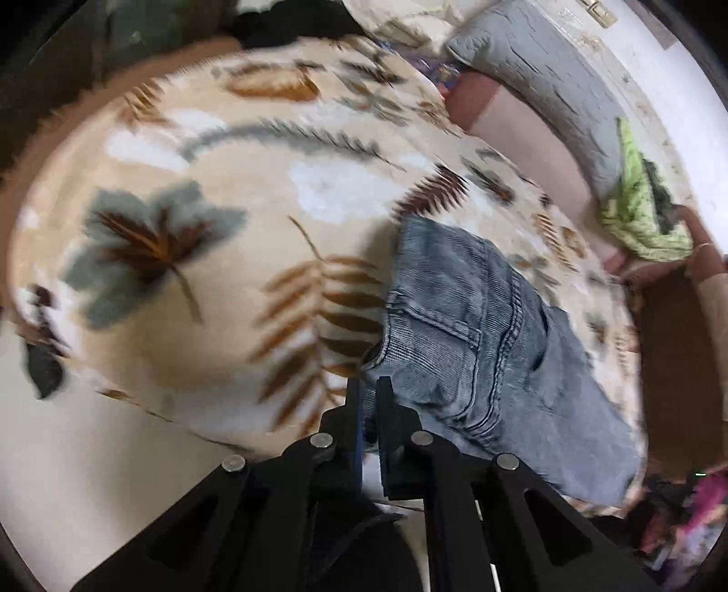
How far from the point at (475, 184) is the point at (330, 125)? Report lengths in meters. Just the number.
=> 0.250
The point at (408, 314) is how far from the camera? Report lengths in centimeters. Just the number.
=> 14.9
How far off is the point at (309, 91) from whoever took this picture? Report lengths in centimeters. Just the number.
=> 28.6
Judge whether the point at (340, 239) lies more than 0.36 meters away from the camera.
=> no
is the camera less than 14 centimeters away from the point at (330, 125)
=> no
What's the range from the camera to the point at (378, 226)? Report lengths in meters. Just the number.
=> 0.243
